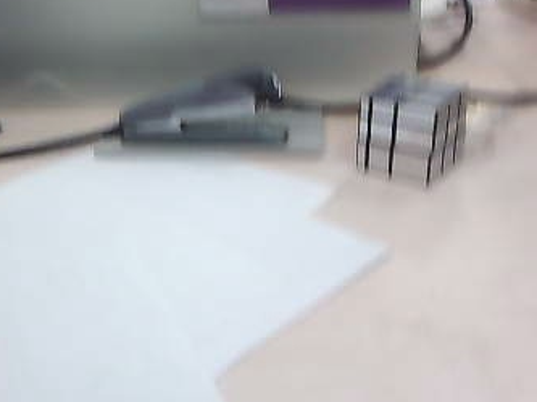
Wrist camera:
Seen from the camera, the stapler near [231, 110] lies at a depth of 0.575 m.
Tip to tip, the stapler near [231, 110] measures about 0.157 m.
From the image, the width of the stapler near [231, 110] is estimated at 0.054 m.
